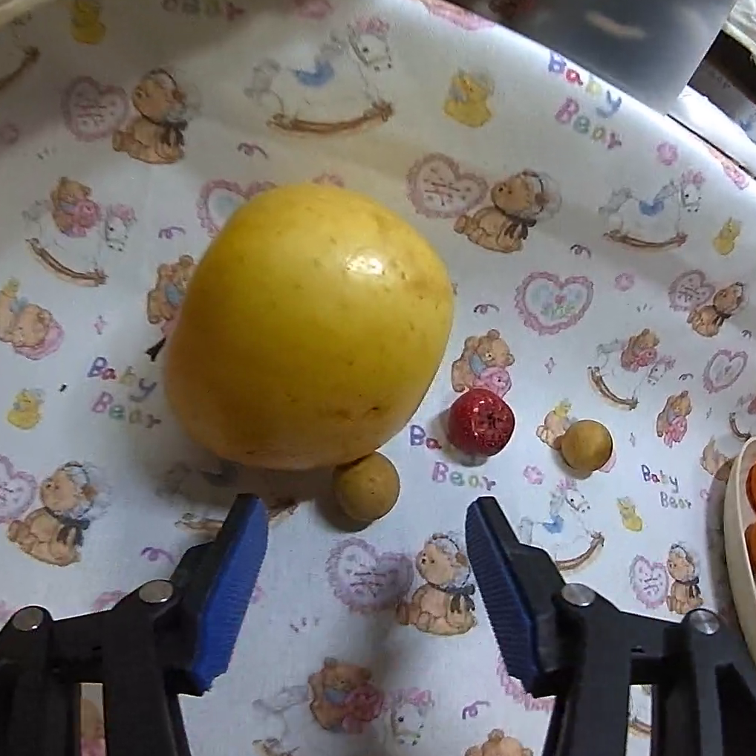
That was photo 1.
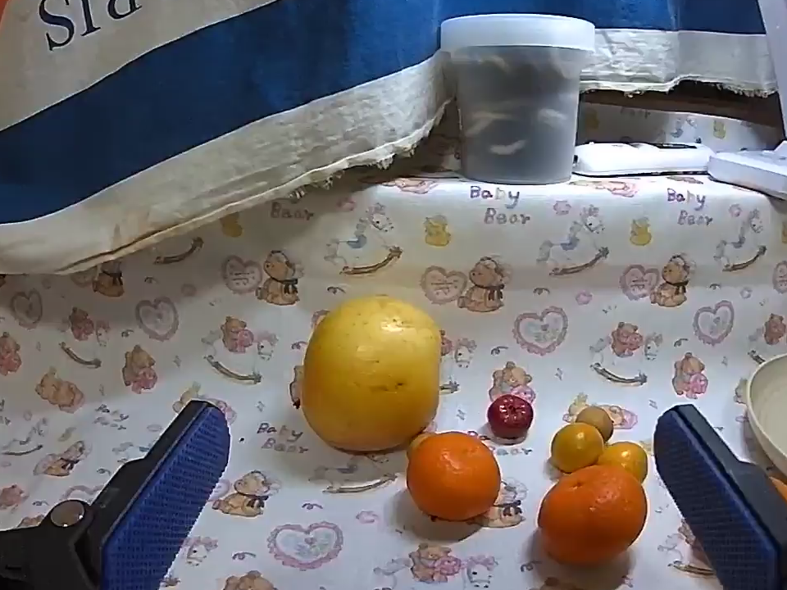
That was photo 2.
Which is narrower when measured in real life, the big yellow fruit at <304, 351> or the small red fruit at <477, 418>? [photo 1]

The small red fruit.

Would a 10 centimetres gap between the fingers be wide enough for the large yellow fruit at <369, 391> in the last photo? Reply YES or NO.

YES.

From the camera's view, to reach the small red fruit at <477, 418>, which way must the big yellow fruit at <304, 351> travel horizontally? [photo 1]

Right.

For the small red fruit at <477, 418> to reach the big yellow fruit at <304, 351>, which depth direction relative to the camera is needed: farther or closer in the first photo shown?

Closer.

